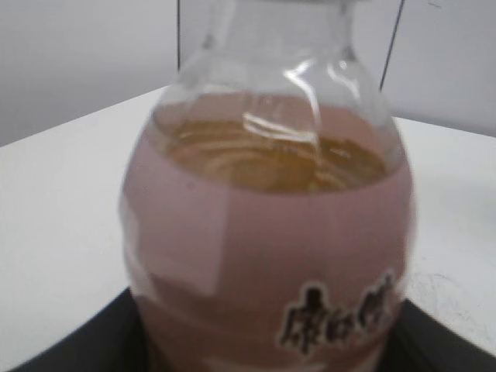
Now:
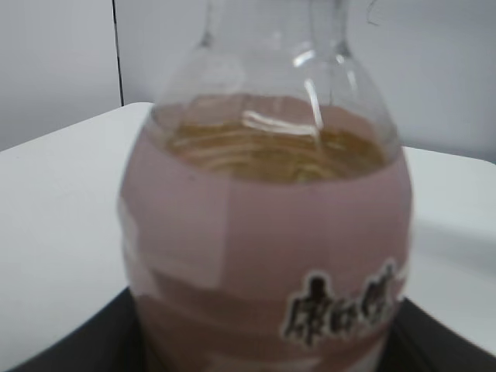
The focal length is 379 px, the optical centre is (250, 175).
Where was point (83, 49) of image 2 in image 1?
[148, 37]
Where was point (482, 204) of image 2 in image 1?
out of view
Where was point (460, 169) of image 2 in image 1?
out of view
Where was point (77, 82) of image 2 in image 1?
[142, 67]
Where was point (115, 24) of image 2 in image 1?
[177, 13]
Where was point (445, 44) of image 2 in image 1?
out of view
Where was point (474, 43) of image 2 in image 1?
out of view
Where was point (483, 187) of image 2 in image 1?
out of view
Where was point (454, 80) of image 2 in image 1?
out of view
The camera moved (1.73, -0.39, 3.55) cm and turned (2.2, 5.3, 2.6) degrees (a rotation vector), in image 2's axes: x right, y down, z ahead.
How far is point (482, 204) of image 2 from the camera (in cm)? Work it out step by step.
Match in image 1: out of view, so can't triangulate
Depth by eye ≈ 35.5 cm
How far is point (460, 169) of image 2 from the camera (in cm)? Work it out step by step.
Match in image 1: out of view, so can't triangulate
Depth by eye ≈ 41.7 cm
